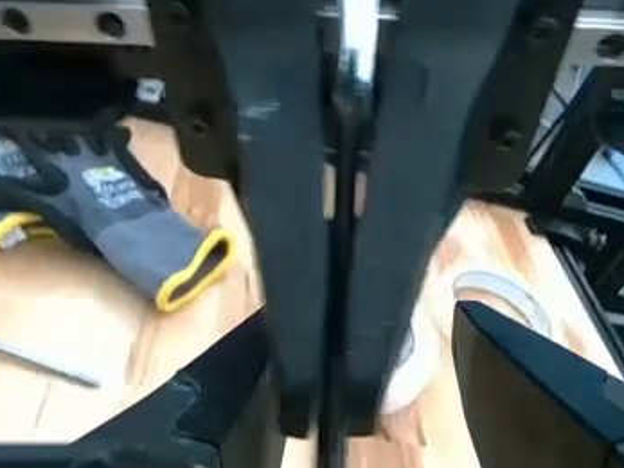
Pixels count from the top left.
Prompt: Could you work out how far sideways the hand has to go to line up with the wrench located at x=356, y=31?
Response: About 0.2 inches left.

